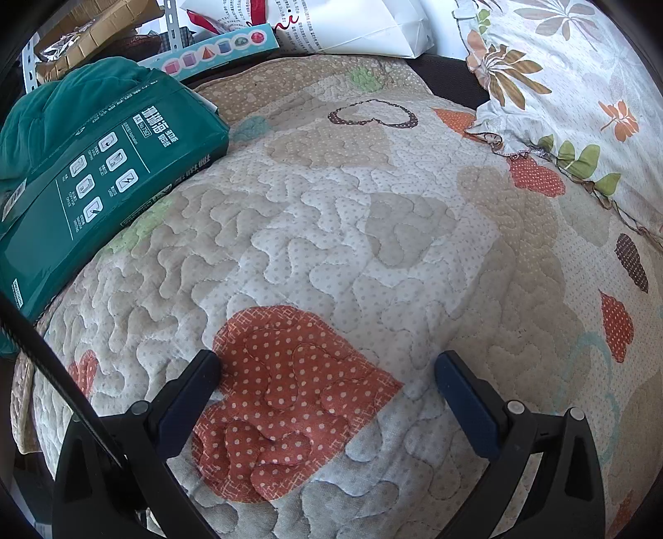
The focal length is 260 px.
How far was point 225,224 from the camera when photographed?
152mm

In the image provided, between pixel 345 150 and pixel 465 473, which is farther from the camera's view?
pixel 345 150

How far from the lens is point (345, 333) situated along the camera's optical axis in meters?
0.11

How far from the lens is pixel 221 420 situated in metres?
0.09

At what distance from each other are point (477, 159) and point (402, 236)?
147mm

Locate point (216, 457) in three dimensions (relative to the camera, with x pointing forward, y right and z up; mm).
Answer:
(78, -46, -73)

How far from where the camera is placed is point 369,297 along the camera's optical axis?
0.12 m

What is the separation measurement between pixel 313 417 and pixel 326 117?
29.7 centimetres

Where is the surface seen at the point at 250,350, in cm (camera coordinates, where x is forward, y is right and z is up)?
(10.8, -3.5, -3.3)

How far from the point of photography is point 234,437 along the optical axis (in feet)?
0.27

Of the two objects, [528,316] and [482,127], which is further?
[482,127]

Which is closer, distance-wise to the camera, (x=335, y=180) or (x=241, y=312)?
(x=241, y=312)

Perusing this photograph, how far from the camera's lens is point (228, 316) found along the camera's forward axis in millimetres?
117

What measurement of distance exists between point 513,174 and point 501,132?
0.07 m

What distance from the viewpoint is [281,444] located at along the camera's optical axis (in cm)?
8.3

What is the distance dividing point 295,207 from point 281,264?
4.6cm

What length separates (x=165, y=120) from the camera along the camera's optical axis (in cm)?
17.3

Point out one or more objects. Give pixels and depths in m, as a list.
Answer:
- quilt (332, 232): 0.147 m
